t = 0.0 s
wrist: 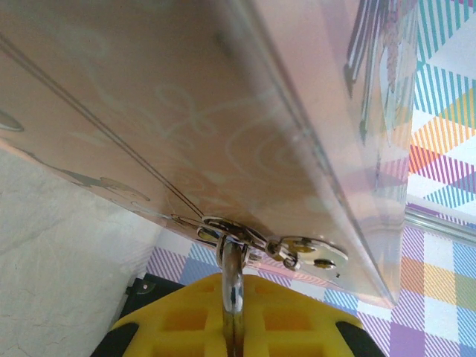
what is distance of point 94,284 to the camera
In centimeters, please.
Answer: Approx. 33.5 cm
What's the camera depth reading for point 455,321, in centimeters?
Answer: Approx. 73.7 cm
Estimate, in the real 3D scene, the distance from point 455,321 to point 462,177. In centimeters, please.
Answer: Approx. 37.9 cm
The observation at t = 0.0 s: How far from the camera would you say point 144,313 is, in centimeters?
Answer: Approx. 6.5 cm
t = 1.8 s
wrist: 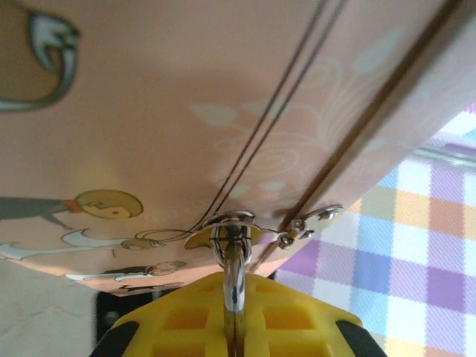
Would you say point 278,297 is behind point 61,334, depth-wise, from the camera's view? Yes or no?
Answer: No
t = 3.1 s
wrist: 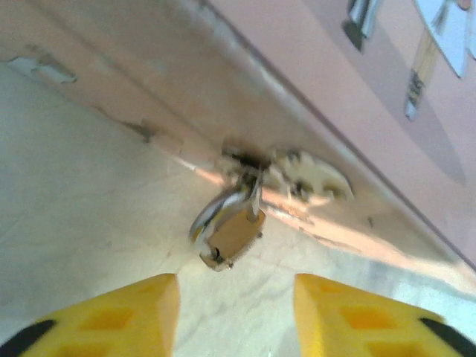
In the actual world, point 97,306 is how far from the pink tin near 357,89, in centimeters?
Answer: Approx. 7.4 cm
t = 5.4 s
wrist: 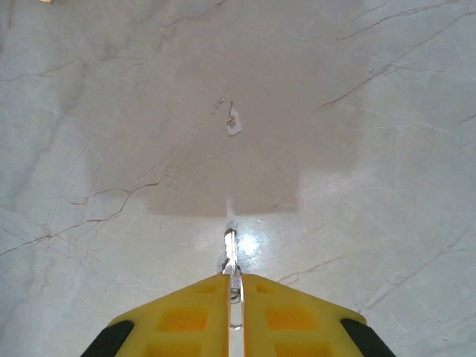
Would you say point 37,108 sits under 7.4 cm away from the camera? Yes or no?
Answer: No
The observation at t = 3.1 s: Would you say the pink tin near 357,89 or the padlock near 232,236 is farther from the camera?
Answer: The padlock
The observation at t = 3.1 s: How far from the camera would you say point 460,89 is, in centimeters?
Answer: Approx. 7.7 cm
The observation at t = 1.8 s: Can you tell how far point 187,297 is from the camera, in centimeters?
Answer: Approx. 7.3 cm
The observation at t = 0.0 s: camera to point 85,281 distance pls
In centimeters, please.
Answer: Approx. 30.5 cm
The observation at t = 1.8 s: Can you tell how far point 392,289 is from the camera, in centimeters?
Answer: Approx. 67.5 cm
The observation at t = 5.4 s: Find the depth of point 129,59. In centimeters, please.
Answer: Approx. 9.8 cm
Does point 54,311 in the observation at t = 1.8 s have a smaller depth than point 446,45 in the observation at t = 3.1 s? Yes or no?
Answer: No
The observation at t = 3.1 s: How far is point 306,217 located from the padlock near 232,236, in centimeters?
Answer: Approx. 3.0 cm
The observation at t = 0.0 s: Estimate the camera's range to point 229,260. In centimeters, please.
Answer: Approx. 7.3 cm
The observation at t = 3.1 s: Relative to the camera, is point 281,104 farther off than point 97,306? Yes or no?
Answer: No
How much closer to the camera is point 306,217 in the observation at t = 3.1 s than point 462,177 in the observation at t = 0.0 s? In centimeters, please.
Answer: 53.9 cm
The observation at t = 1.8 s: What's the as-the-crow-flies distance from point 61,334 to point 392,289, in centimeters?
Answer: Approx. 68.4 cm
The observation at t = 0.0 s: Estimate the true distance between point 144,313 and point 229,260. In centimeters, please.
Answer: Approx. 2.3 cm
